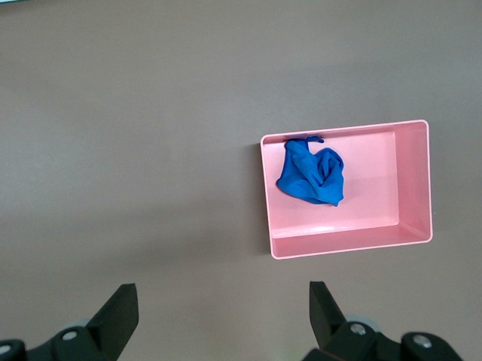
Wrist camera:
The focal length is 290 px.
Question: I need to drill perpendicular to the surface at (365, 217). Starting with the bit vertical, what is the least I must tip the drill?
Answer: 0 deg

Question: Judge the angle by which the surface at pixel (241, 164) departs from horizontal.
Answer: 0 deg

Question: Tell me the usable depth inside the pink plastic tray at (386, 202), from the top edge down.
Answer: 8.7 centimeters

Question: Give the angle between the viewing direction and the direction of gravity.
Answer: 6 deg

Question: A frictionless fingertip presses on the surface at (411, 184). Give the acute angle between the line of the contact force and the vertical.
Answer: 83 deg

